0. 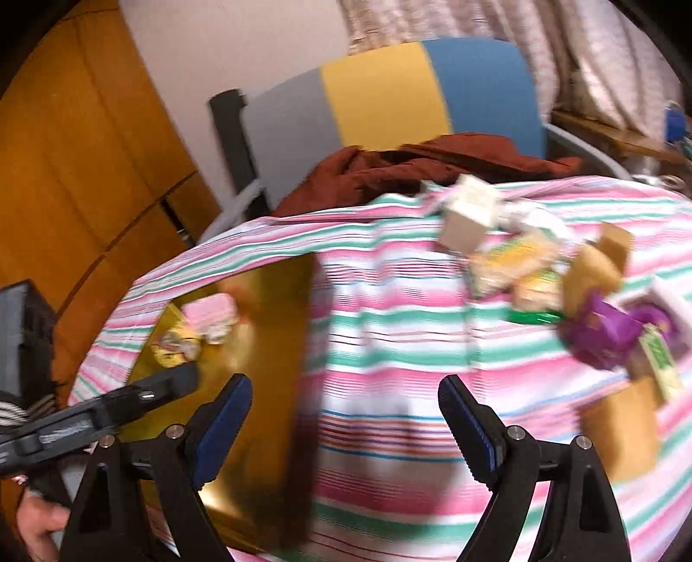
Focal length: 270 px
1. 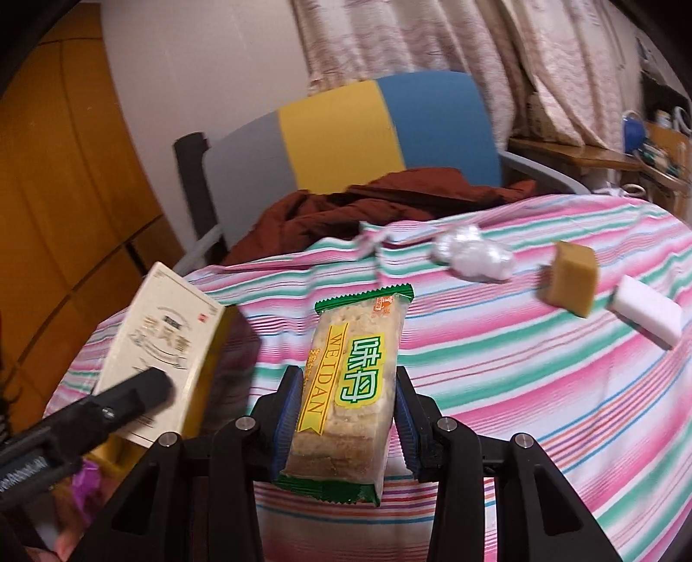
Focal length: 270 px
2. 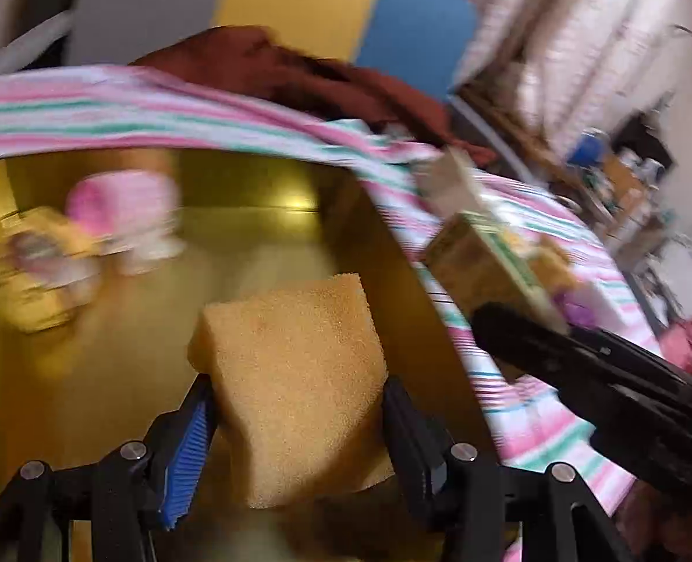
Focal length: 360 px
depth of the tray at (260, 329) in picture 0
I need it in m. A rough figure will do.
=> Roughly 0.30 m from the viewpoint.
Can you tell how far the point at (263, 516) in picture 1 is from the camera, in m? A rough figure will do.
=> The depth is 0.13 m.
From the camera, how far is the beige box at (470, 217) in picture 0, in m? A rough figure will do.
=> The depth is 0.23 m.
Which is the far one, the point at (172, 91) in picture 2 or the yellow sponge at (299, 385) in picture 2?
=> The point at (172, 91) in picture 2.
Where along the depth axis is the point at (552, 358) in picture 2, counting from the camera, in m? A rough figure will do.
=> Close to 0.11 m.
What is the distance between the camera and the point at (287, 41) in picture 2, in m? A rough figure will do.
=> Looks like 0.75 m.
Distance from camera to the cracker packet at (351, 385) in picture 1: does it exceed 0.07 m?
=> yep
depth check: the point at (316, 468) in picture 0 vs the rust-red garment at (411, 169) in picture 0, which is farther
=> The rust-red garment at (411, 169) in picture 0 is more distant.
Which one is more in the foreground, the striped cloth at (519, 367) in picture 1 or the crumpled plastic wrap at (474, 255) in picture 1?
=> Looks like the striped cloth.
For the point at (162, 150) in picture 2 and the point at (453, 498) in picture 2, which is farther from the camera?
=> The point at (162, 150) in picture 2 is further away.
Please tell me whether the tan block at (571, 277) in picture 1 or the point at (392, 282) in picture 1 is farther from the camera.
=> That's the point at (392, 282) in picture 1.
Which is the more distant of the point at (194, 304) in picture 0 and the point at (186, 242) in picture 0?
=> The point at (186, 242) in picture 0.
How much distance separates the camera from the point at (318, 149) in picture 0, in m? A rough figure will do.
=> Maybe 0.84 m.
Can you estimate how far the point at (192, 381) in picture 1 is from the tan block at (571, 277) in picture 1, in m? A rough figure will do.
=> They're about 0.30 m apart.
